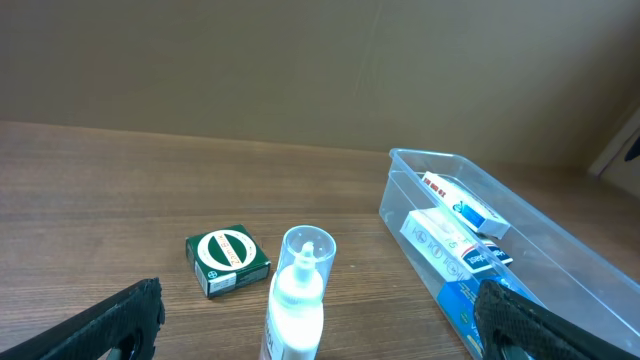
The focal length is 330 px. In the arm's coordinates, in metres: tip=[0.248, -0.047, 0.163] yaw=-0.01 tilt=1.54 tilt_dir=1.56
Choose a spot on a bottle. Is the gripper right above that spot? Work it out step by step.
Bottle: pixel (307, 253)
Where the gripper would land: below the picture
Gap right in the picture: about 0.003 m
Gap up in the picture: about 0.069 m
Picture right, in the arm's axes = (cos(yaw), sin(yaw)) = (cos(-0.01), sin(-0.01)) = (1.000, -0.010)
Picture up, in the arm's axes = (-sin(yaw), cos(yaw)) = (0.010, 1.000)
Move = gap right * picture right + gap up * picture up = 0.003 * (1.000, -0.010) + 0.069 * (0.010, 1.000) = (0.004, 0.069) m
Target = tip + move = (0.248, -0.047) + (0.004, 0.069) = (0.252, 0.022) m
Distance to move = sqrt(0.004^2 + 0.069^2) = 0.069 m
Lined up (within 0.02 m)? 0.069 >= 0.02, so no
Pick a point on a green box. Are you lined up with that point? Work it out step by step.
Green box: pixel (230, 261)
Where the gripper would land: below the picture
Gap right in the picture: about -0.055 m
Gap up in the picture: about 0.168 m
Picture right, in the arm's axes = (cos(yaw), sin(yaw)) = (cos(-0.01), sin(-0.01)) = (1.000, -0.010)
Picture up, in the arm's axes = (-sin(yaw), cos(yaw)) = (0.010, 1.000)
Move = gap right * picture right + gap up * picture up = -0.055 * (1.000, -0.010) + 0.168 * (0.010, 1.000) = (-0.053, 0.169) m
Target = tip + move = (0.248, -0.047) + (-0.053, 0.169) = (0.195, 0.122) m
Distance to move = sqrt((-0.053)^2 + 0.169^2) = 0.177 m
Lined up (within 0.02 m)? 0.177 >= 0.02, so no
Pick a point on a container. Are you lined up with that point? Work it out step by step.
Container: pixel (567, 279)
Where the gripper would land: below the picture
Gap right in the picture: about 0.280 m
Gap up in the picture: about 0.173 m
Picture right, in the arm's axes = (cos(yaw), sin(yaw)) = (cos(-0.01), sin(-0.01)) = (1.000, -0.010)
Picture up, in the arm's axes = (-sin(yaw), cos(yaw)) = (0.010, 1.000)
Move = gap right * picture right + gap up * picture up = 0.280 * (1.000, -0.010) + 0.173 * (0.010, 1.000) = (0.282, 0.170) m
Target = tip + move = (0.248, -0.047) + (0.282, 0.170) = (0.530, 0.123) m
Distance to move = sqrt(0.282^2 + 0.170^2) = 0.329 m
Lined up (within 0.02 m)? 0.329 >= 0.02, so no
